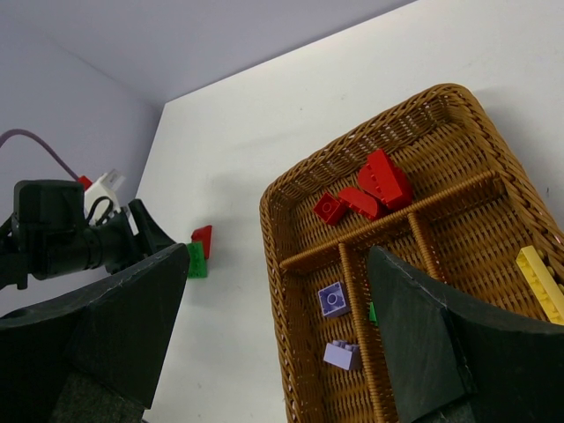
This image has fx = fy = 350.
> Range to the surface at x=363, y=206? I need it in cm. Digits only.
40.8
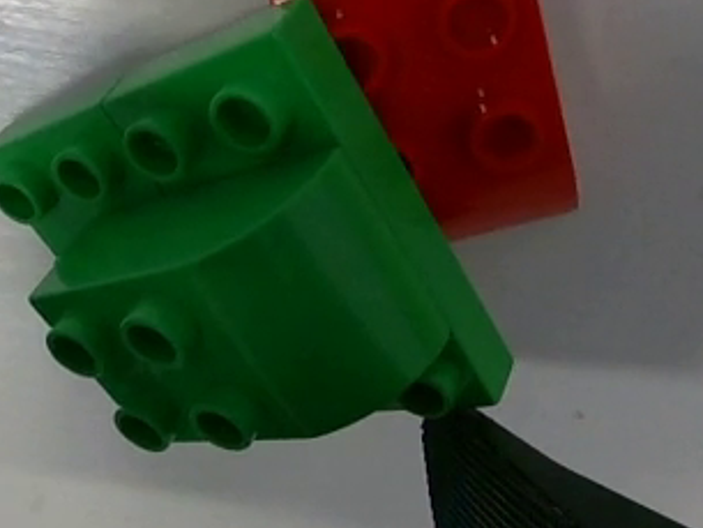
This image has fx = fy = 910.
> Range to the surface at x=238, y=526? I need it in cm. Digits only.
19.4
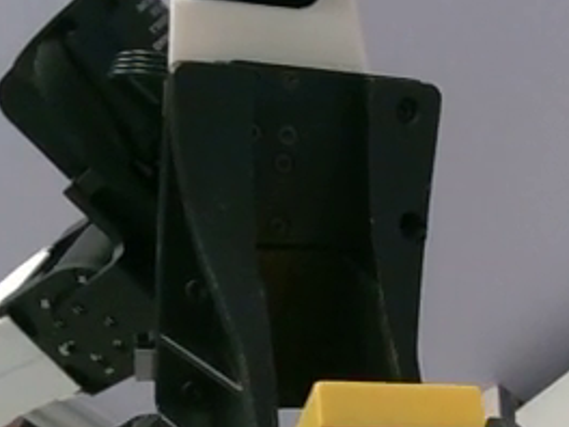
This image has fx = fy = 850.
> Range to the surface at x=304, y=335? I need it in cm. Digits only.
24.5
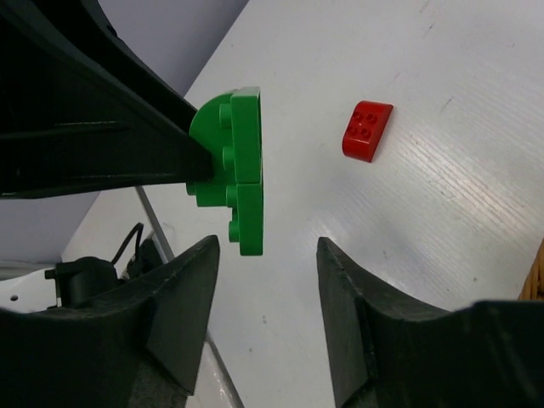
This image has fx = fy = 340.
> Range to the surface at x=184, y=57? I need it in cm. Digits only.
56.2
